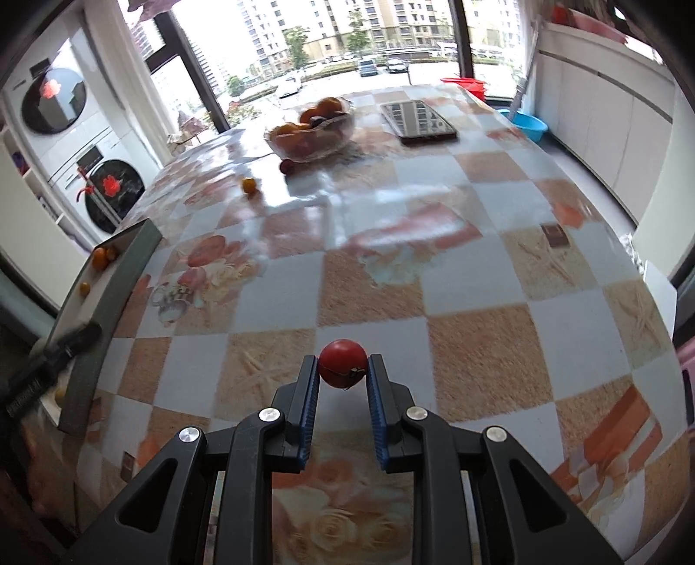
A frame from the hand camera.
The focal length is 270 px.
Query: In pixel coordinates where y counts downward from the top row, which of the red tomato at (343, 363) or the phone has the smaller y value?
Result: The phone
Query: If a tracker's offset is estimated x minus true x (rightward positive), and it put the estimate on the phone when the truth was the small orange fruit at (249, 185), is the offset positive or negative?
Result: Positive
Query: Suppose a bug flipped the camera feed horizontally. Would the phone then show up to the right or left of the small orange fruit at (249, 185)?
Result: Left
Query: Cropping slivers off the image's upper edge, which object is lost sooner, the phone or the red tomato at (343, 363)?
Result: The phone
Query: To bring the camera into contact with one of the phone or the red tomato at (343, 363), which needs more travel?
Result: The phone
